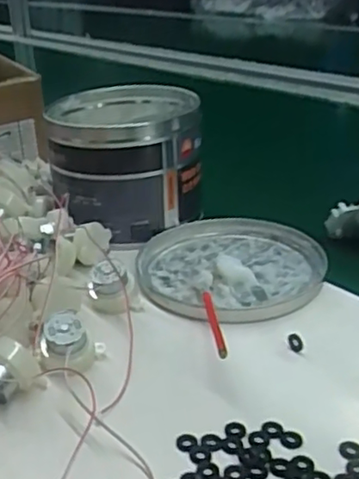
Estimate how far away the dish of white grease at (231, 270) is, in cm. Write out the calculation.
Opposite edges: (135, 270), (327, 270)
True size ≈ 14.0 cm
Apparent size = 327 − 135 = 192 px
Focal length ≈ 630 px
Distance = focal length × true size ÷ apparent size = 630 × 14.0 ÷ 192 = 45.9 cm
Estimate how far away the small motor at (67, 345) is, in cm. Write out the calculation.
Opposite edges: (69, 311), (70, 367)
True size ≈ 3.3 cm
Apparent size = √((70 − 69)² + (367 − 311)²) = 56 px
Distance = focal length × true size ÷ apparent size = 630 × 3.3 ÷ 56 = 37.1 cm
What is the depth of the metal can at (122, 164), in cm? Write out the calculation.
Opposite edges: (124, 84), (124, 243)
True size ≈ 13.7 cm
Apparent size = 243 − 84 = 159 px
Distance = focal length × true size ÷ apparent size = 630 × 13.7 ÷ 159 = 54.3 cm
